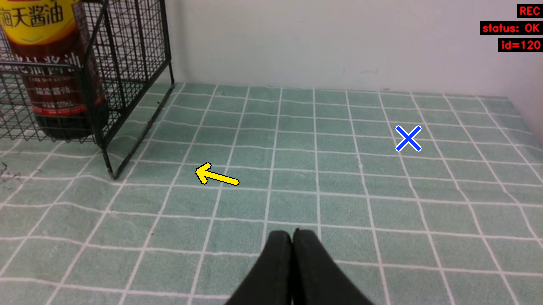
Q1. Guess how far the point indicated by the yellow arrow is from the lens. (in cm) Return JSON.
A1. {"estimate_cm": 40.0}

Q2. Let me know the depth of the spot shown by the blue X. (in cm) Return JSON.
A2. {"estimate_cm": 45.8}

